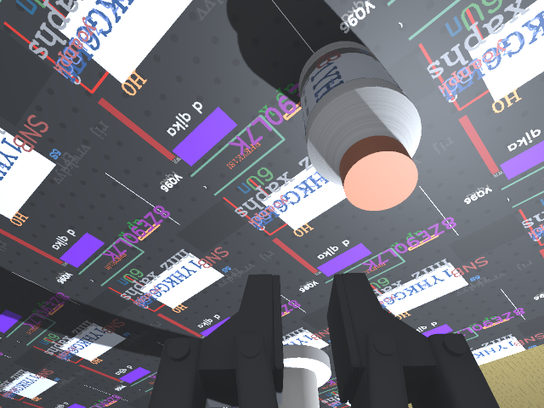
- Is the distance from the camera to the spot at pixel (498, 259) greater than the distance to the bottle located at (359, 126)? (Y/N)
- Y
- Checking: how far is the spot at pixel (25, 122) from my camera right now, in mm?
- Approximately 250 mm
- What depth would a depth sensor at the camera report for the spot at pixel (517, 359), in mm?
- Approximately 2040 mm
- What's the depth of the spot at pixel (374, 14) in this frame, in mm?
- Approximately 205 mm
